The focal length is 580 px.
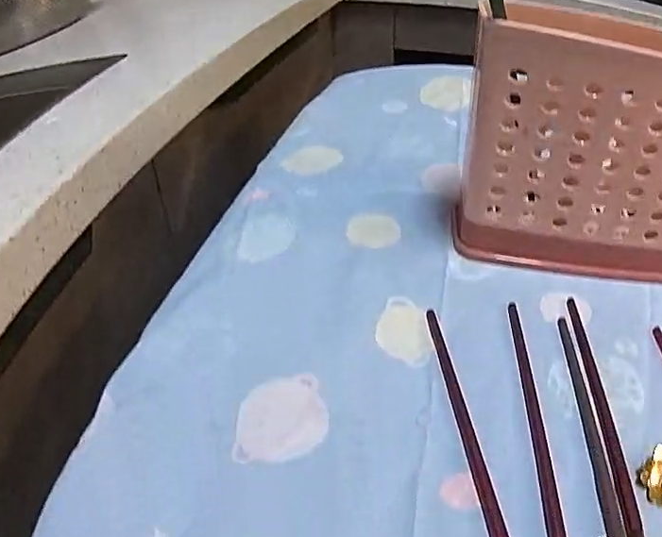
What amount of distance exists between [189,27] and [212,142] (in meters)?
0.163

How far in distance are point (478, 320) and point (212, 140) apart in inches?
13.77

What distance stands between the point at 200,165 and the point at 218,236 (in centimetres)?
18.8

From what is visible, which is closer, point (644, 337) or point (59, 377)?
point (644, 337)

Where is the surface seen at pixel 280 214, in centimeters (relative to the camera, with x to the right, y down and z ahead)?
(-3.4, -3.6, 38.1)

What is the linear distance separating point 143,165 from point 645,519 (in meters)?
0.396

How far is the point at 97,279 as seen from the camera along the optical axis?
1.300 feet

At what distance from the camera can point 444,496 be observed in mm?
220

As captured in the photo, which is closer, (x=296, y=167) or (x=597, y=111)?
(x=597, y=111)

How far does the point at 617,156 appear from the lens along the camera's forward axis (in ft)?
0.906

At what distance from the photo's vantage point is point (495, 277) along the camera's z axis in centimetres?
32.2

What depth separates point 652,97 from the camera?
9.85 inches

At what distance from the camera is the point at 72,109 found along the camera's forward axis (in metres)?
0.435

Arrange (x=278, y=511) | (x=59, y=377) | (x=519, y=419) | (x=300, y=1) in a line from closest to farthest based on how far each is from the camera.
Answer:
(x=278, y=511), (x=519, y=419), (x=59, y=377), (x=300, y=1)

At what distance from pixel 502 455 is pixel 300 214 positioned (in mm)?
208

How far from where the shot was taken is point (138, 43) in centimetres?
57.2

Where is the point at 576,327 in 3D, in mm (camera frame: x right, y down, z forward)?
(129, 29, 288)

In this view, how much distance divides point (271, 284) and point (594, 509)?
20.6cm

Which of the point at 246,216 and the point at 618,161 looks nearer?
the point at 618,161

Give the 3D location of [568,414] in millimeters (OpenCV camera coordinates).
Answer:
(110, 66, 247)

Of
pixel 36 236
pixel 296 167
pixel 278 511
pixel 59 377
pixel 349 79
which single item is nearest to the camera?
pixel 278 511

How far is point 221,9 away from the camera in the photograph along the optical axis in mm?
656

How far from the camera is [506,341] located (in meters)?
0.285
